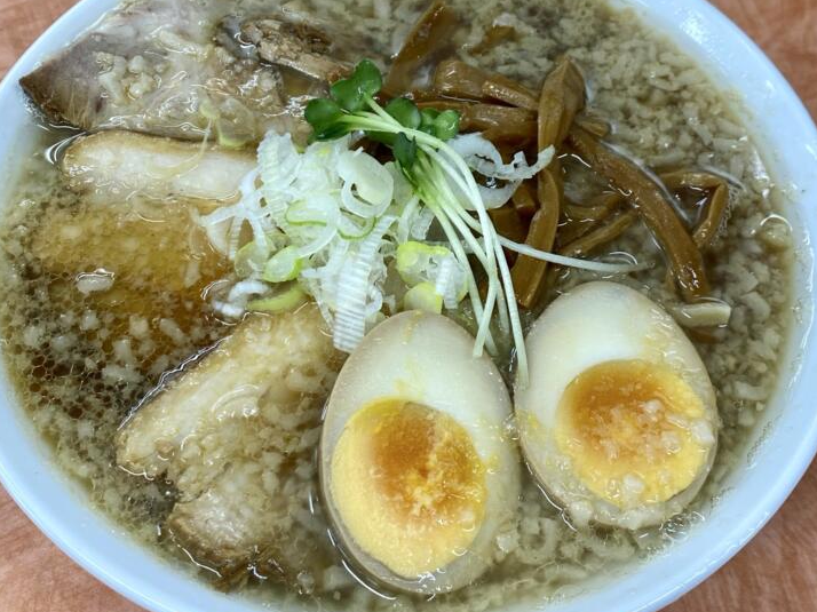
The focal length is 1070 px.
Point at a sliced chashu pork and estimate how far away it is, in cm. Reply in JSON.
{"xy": [163, 73], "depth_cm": 26.2}
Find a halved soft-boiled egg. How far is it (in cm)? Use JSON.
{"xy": [419, 455], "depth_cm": 20.9}
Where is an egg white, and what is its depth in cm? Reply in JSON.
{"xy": [442, 389], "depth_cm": 21.7}
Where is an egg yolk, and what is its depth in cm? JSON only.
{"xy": [407, 486], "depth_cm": 20.6}
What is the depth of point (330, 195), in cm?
23.3
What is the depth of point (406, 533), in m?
0.207
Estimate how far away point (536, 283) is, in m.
0.235
